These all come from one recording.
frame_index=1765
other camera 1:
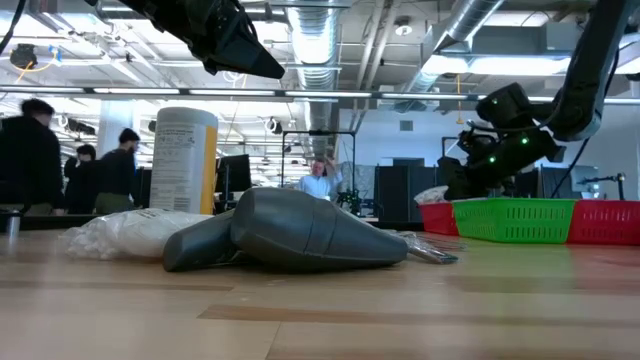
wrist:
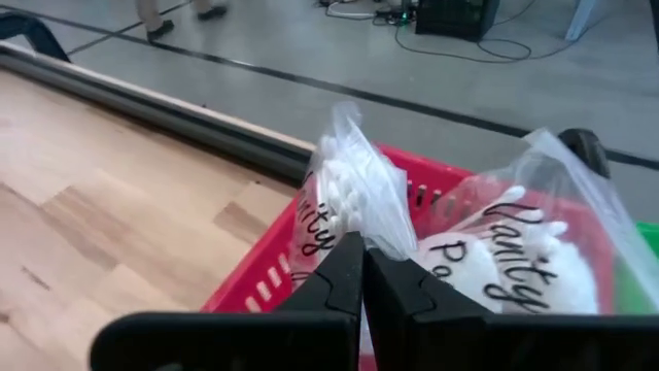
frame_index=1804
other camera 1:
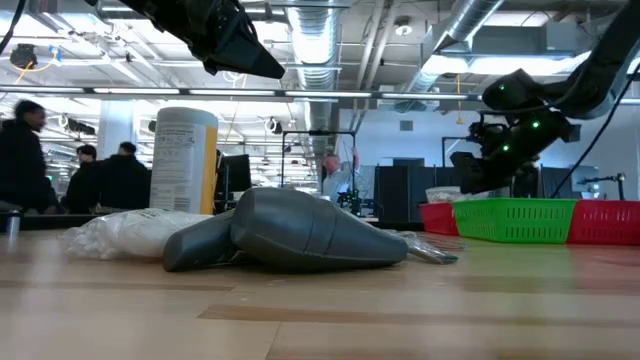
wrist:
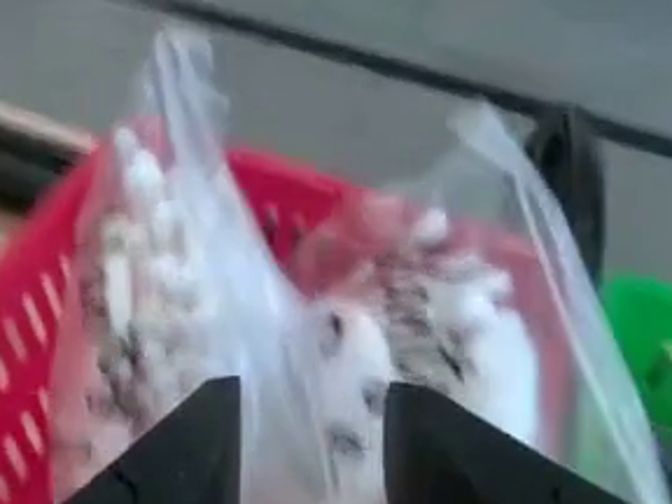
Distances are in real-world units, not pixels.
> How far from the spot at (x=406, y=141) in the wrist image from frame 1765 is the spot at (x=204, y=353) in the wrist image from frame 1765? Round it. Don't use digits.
one hundred sixty-five centimetres
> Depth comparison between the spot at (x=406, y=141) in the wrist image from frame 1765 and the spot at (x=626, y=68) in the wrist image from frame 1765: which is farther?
the spot at (x=626, y=68) in the wrist image from frame 1765
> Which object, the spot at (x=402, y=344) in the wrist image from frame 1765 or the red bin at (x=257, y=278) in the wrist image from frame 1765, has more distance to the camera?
the red bin at (x=257, y=278) in the wrist image from frame 1765
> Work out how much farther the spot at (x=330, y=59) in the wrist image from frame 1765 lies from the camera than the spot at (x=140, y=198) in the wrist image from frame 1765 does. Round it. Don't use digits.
two hundred nine centimetres
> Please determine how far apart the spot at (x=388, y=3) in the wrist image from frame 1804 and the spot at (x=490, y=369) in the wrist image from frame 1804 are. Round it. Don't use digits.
two hundred five centimetres
